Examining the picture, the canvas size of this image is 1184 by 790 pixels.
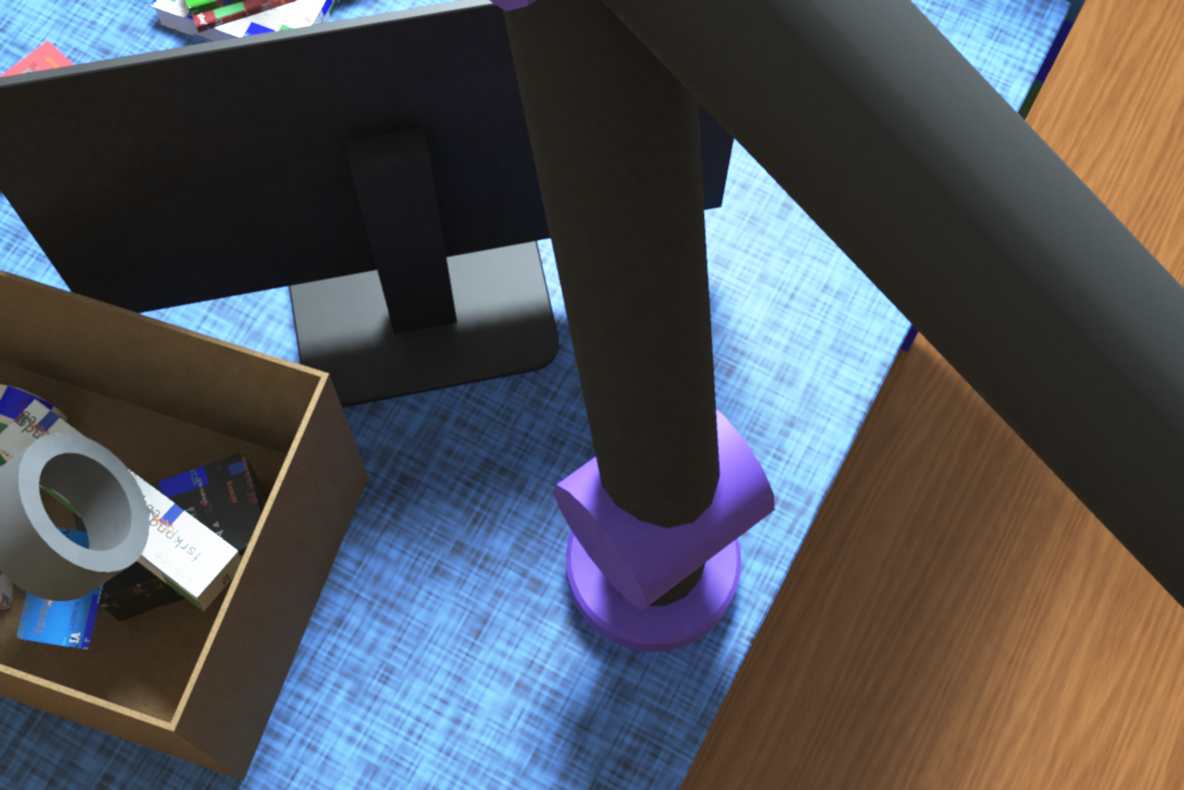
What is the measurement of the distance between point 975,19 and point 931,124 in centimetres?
97.3

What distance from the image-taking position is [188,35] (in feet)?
4.662

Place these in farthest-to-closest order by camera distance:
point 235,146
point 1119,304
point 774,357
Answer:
point 774,357, point 235,146, point 1119,304

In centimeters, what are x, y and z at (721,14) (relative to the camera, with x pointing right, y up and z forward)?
(4.6, 13.5, 53.7)

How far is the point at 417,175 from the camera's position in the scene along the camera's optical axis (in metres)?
1.068

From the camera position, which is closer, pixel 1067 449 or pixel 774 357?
pixel 1067 449

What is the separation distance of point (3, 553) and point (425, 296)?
0.390m

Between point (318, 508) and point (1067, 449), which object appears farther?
point (318, 508)

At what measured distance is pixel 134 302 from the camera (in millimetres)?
1206

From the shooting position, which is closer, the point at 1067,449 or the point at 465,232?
the point at 1067,449

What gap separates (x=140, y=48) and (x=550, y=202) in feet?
2.687

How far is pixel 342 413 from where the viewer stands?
1120mm

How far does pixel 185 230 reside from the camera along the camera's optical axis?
1.122m

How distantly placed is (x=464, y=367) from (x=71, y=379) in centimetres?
32.8

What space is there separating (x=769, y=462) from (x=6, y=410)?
61.7cm

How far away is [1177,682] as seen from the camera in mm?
2020

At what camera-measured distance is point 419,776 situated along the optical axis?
116.6cm

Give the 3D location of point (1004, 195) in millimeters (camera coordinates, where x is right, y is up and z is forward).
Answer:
(145, 70, 534)

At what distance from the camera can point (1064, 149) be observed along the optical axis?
232.9 centimetres

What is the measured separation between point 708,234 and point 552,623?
1.236 feet

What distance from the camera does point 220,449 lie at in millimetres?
1263

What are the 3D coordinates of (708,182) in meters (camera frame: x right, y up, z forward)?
(0.094, 0.171, 1.222)

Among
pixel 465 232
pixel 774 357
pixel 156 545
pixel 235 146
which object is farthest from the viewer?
pixel 774 357
